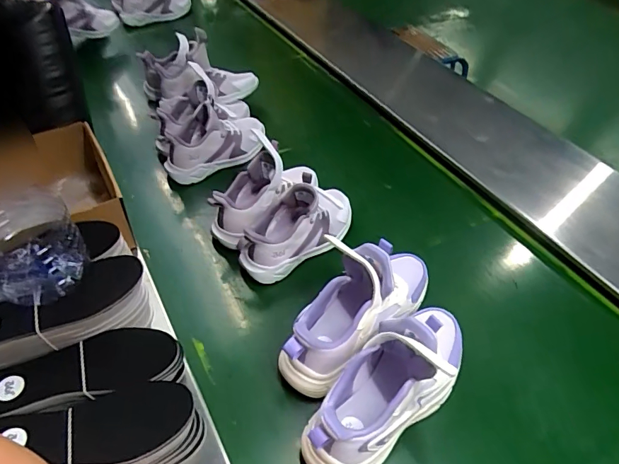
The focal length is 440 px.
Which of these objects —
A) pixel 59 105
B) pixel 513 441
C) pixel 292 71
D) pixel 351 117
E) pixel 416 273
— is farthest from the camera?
pixel 292 71

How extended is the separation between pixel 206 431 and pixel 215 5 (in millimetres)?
1313

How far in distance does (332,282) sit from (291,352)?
9.8cm

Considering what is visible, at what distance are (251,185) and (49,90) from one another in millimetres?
343

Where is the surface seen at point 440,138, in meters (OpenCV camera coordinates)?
(0.258, -0.185, 0.884)

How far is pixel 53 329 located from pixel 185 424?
0.177 m

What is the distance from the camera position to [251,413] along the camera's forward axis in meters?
0.534

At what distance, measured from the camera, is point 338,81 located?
103.1 centimetres

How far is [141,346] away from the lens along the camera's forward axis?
19.40 inches

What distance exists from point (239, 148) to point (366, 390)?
1.575ft

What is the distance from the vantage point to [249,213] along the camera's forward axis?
66.1 centimetres

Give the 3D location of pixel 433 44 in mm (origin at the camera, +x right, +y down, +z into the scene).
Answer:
(427, -648, 1543)

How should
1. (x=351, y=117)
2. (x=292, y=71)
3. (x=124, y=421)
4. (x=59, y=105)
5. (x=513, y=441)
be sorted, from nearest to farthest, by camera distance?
(x=124, y=421) < (x=513, y=441) < (x=59, y=105) < (x=351, y=117) < (x=292, y=71)

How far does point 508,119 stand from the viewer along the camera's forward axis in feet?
2.742

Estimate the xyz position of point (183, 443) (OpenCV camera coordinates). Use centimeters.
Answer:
(-12.8, 21.5, 44.4)

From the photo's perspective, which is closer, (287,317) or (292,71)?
(287,317)

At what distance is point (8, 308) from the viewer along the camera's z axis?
478 millimetres

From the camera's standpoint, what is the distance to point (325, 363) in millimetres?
511

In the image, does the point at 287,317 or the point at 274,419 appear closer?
the point at 274,419

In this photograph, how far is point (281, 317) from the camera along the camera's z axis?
2.123 feet

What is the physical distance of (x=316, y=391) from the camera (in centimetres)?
51.8

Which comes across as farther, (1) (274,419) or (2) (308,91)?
(2) (308,91)

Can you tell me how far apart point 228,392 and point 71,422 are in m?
0.182
